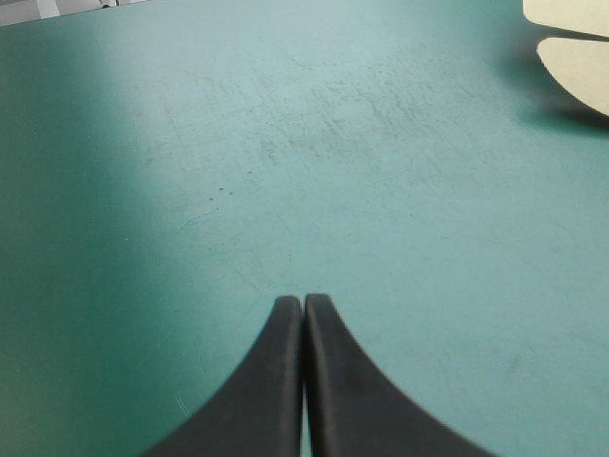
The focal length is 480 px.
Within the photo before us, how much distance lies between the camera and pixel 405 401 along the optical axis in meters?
0.07

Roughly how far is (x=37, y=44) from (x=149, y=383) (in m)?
0.50

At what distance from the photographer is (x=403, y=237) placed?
13.66 inches

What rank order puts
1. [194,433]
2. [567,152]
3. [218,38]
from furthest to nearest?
[218,38]
[567,152]
[194,433]

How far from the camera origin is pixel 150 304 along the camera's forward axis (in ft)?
1.03

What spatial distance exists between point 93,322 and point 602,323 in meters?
0.31

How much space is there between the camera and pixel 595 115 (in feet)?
1.45

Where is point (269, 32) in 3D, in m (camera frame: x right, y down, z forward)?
(-0.043, -0.244, 0.585)

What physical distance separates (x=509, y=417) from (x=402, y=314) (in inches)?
3.08

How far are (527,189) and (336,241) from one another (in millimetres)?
159

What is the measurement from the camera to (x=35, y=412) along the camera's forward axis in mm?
268

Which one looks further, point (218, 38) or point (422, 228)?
point (218, 38)

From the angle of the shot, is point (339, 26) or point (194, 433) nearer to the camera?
point (194, 433)

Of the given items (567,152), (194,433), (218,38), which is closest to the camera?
(194,433)

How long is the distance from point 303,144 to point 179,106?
0.14 meters

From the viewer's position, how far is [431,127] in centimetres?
43.7

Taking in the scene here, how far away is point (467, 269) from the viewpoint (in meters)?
0.33

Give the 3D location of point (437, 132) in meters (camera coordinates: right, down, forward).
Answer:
(0.120, -0.088, 0.433)

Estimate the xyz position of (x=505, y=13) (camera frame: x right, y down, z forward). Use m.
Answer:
(0.253, -0.271, 0.597)

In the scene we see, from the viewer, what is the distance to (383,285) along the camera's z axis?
31.9cm

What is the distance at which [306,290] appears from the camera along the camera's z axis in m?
0.32

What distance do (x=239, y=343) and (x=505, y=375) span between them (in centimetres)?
15.3

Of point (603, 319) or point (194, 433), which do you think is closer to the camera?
point (194, 433)
